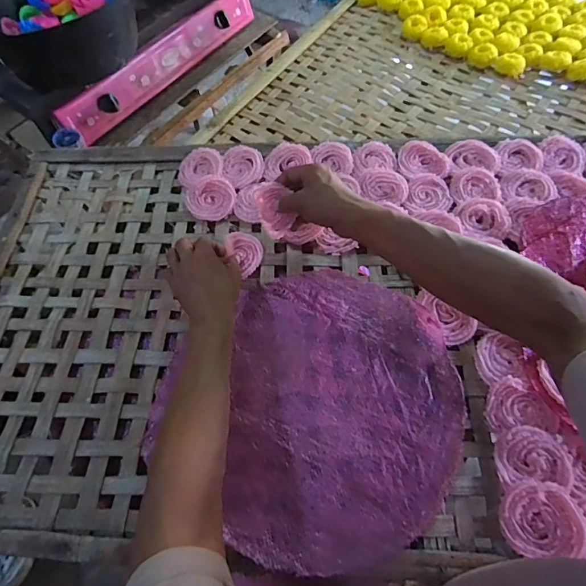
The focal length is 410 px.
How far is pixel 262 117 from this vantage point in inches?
29.24

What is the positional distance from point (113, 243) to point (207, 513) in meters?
0.427

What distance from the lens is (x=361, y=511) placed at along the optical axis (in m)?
0.417

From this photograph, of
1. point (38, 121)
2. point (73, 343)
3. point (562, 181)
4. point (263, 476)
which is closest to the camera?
point (263, 476)

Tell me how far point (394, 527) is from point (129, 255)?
0.484m

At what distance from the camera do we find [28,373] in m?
0.512

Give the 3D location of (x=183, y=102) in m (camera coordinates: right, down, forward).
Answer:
(-0.314, -0.543, 1.165)

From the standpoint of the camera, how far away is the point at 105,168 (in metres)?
0.683

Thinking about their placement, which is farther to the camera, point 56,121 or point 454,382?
point 56,121

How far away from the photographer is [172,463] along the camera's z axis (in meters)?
0.335

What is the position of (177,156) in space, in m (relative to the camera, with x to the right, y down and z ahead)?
(-0.191, -0.224, 0.676)

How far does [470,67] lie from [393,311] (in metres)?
0.560

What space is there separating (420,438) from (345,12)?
33.73 inches

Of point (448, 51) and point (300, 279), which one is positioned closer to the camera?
point (300, 279)

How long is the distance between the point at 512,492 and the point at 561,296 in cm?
20.4

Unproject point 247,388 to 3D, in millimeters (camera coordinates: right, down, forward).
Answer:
(-54, 112, 490)

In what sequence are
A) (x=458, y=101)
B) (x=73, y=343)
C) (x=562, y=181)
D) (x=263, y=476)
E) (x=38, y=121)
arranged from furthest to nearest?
(x=38, y=121) → (x=458, y=101) → (x=562, y=181) → (x=73, y=343) → (x=263, y=476)

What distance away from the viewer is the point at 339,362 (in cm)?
50.0

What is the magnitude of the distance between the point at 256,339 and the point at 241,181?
26.3 cm

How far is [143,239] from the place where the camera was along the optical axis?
62.0cm

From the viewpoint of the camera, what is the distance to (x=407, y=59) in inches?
31.50

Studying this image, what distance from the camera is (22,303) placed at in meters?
0.566

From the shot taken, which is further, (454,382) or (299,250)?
(299,250)
